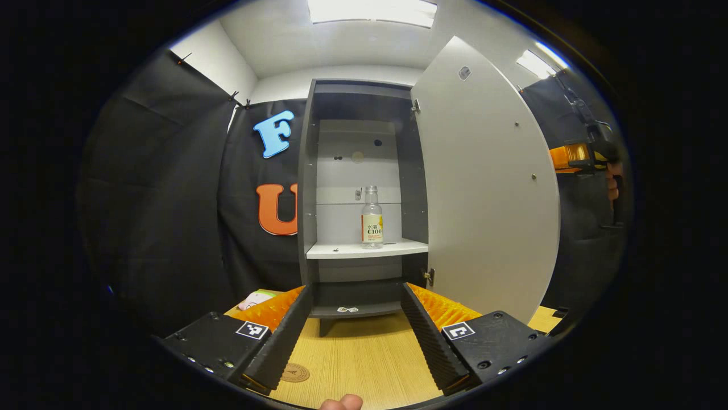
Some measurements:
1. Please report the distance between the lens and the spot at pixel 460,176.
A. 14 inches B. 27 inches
A
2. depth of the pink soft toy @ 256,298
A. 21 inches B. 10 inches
A
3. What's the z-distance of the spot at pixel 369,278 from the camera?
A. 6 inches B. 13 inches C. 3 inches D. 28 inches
D
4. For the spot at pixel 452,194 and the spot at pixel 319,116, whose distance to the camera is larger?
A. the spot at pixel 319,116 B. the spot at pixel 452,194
A
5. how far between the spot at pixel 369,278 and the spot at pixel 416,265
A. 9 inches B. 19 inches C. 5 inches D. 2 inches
A
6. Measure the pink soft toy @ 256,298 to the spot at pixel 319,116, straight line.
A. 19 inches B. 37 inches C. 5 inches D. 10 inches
B
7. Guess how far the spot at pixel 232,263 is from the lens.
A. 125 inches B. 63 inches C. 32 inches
C
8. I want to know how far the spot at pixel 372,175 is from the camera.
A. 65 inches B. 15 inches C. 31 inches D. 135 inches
C
